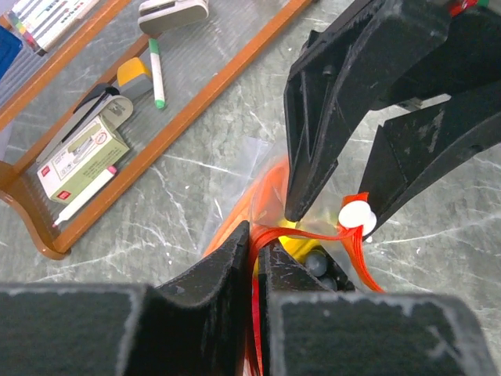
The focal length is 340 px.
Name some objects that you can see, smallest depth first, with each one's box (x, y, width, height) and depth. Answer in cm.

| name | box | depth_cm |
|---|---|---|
| white plastic hole punch | [338, 201, 39, 35] | 16.1 |
| small cardboard box | [37, 116, 92, 88] | 42.0 |
| pink capped white marker | [53, 166, 64, 61] | 43.5 |
| yellow and gray eraser | [117, 57, 36, 43] | 46.3 |
| green capped white marker | [149, 38, 16, 71] | 47.2 |

